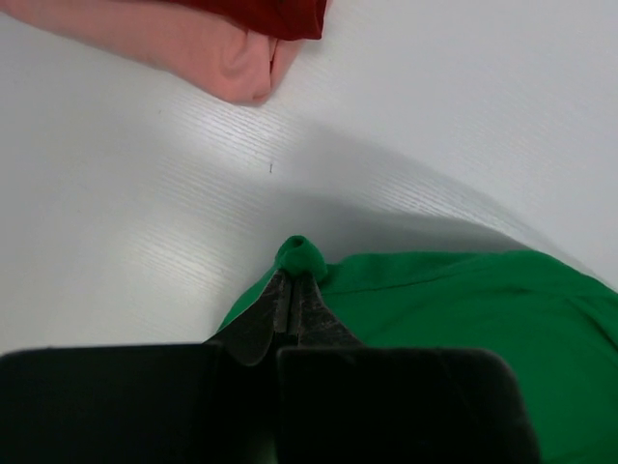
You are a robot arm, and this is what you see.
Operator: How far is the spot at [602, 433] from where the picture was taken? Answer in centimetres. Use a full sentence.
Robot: The distance from the camera to the spot at [602, 433] is 32.8 centimetres.
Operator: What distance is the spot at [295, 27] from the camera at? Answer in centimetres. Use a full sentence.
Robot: The distance from the camera to the spot at [295, 27] is 23.5 centimetres.
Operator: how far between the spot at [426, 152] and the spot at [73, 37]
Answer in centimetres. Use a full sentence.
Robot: The spot at [73, 37] lies at a distance from the spot at [426, 152] of about 27.2 centimetres.
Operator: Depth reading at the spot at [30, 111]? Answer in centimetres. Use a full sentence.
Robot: The camera is separated from the spot at [30, 111] by 28.0 centimetres.
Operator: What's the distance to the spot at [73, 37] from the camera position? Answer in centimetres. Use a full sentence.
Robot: The picture puts the spot at [73, 37] at a depth of 26.6 centimetres.
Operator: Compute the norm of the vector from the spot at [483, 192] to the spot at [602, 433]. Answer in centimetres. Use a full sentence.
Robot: The distance from the spot at [483, 192] to the spot at [602, 433] is 23.9 centimetres.
